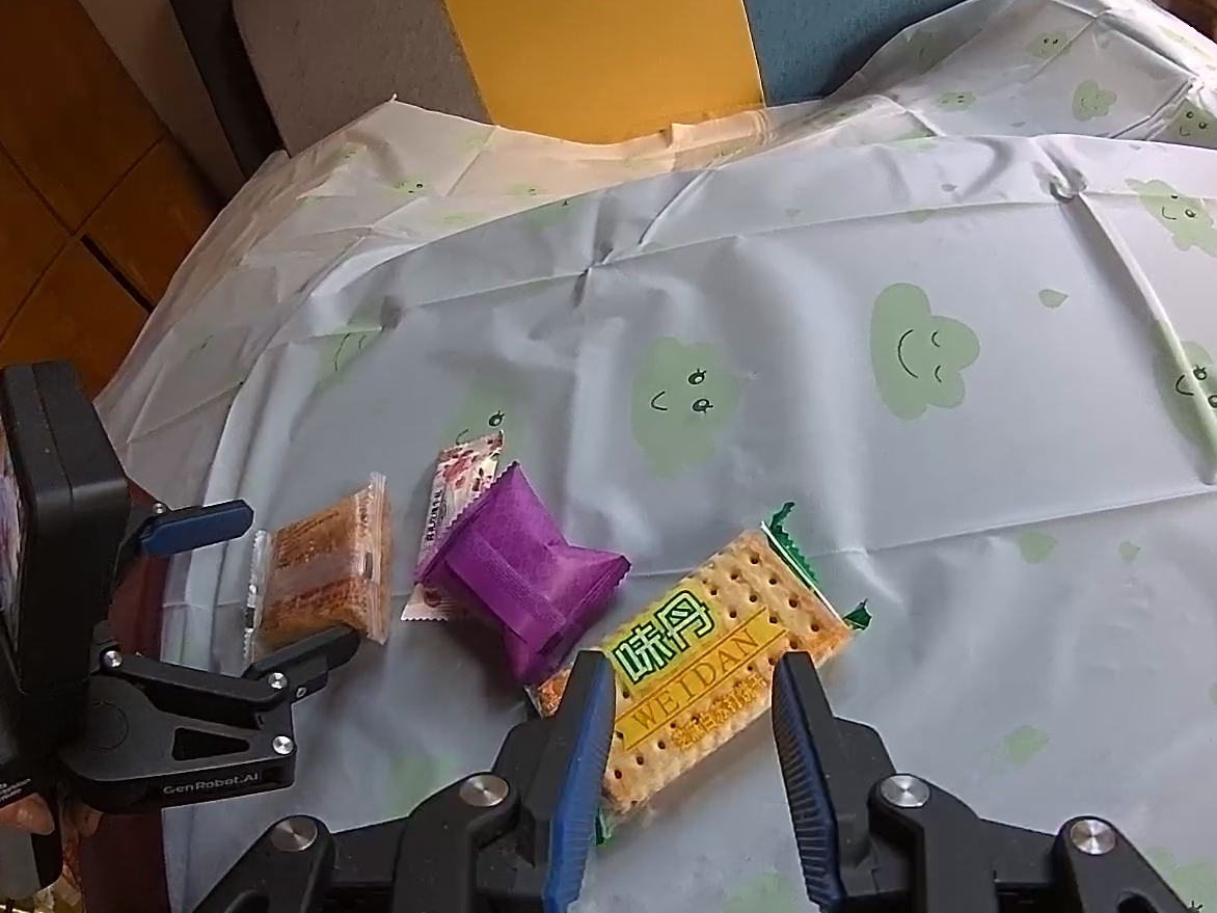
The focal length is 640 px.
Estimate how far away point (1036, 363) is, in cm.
22.2
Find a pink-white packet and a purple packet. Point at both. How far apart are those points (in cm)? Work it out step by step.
Pink-white packet: pixel (466, 470), depth ≈ 25.1 cm
Purple packet: pixel (507, 563), depth ≈ 20.4 cm
Gap in the image plane ≈ 4.6 cm
Depth gap = 25.1 − 20.4 = 4.7 cm
Distance = √(gap in the image plane² + depth gap²) = √(4.6² + 4.7²) = 6.6 cm
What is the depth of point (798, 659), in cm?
11.2
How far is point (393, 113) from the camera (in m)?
0.652
